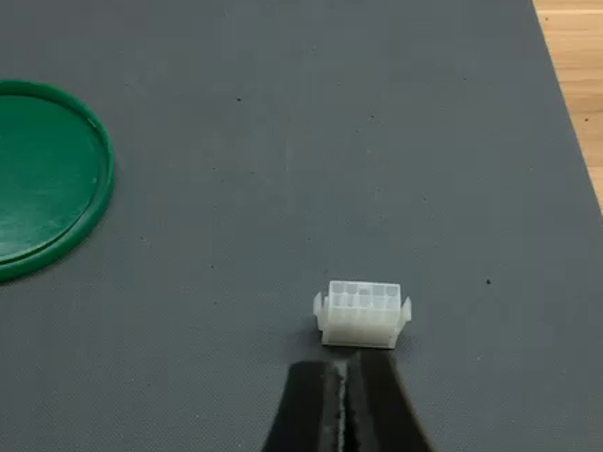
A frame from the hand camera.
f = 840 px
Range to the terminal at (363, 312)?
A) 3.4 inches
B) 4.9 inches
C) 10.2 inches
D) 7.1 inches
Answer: C) 10.2 inches
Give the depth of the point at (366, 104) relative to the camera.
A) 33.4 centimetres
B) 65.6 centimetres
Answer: A) 33.4 centimetres
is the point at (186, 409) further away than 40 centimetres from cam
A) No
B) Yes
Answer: A) No
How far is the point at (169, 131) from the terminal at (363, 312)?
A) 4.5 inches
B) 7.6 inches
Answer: A) 4.5 inches
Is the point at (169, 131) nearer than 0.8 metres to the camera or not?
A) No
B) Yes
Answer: B) Yes
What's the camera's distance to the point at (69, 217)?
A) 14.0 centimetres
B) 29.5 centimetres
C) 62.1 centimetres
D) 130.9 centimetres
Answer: B) 29.5 centimetres
